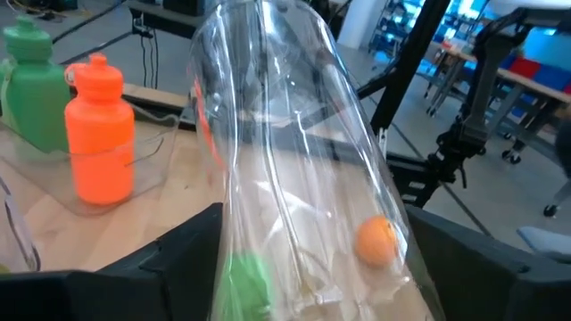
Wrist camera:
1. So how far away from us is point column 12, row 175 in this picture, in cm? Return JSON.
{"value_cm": 39.6}
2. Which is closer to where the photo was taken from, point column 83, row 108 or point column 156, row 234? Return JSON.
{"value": "point column 83, row 108"}
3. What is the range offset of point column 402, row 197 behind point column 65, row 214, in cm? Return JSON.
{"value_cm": 40.1}
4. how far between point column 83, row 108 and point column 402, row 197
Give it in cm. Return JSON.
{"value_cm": 71.7}
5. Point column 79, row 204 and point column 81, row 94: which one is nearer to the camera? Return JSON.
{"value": "point column 81, row 94"}
